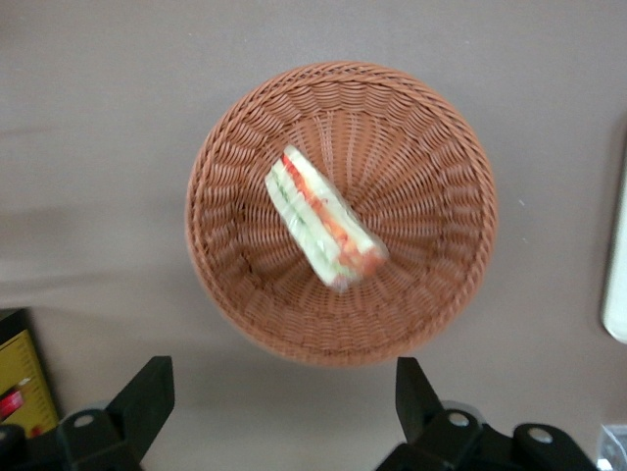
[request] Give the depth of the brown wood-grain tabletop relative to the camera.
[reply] Not in view.
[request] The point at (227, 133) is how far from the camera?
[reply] 0.337 m.
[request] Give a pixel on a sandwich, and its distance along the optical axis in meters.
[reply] (323, 219), 0.308 m
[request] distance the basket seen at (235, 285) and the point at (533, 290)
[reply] 0.336 m.
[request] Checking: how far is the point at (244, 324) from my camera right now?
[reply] 0.389 m.
